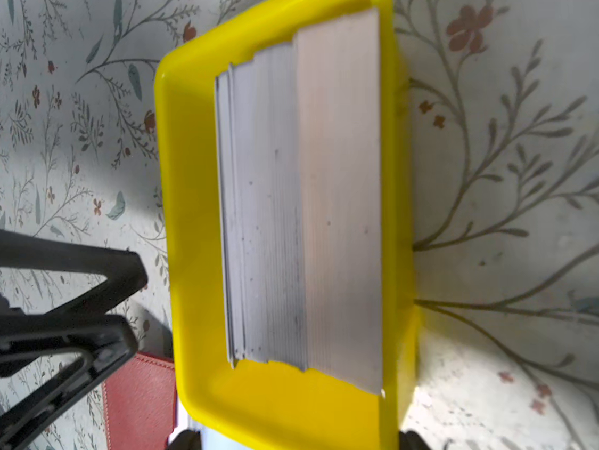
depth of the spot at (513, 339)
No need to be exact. Around 11cm
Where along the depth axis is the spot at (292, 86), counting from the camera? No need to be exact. Around 10cm
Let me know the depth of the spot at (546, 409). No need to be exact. Around 10cm
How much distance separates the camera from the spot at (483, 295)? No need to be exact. Around 11cm
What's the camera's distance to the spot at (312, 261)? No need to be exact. Around 10cm
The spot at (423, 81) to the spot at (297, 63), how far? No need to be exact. Around 5cm
